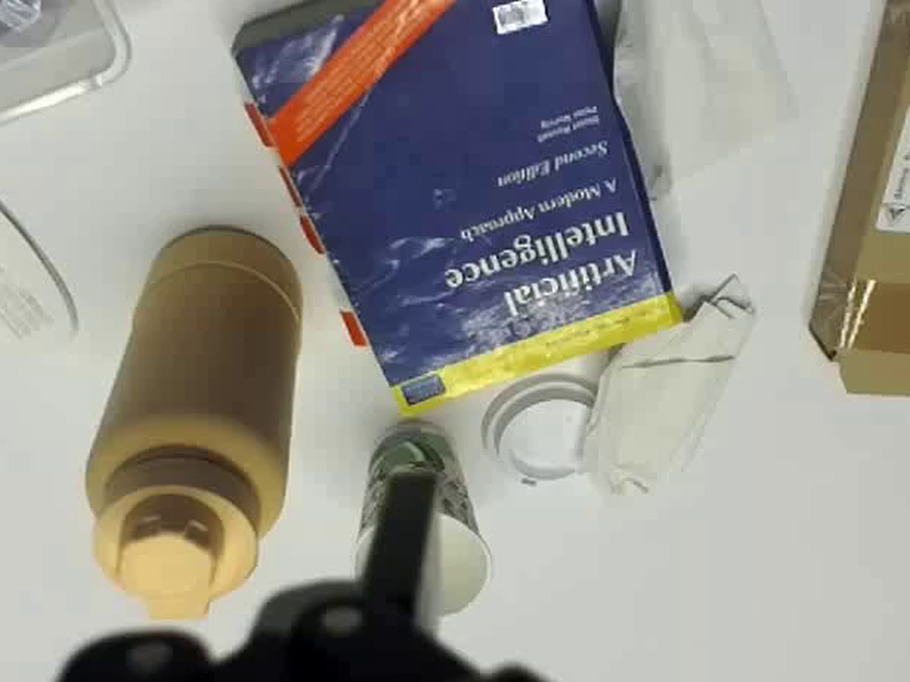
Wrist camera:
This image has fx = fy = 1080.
the tan bottle @ 191,446 how wide -> 8.8 cm
The tan bottle @ 191,446 or the white lid @ 538,417, farther from camera? -> the white lid
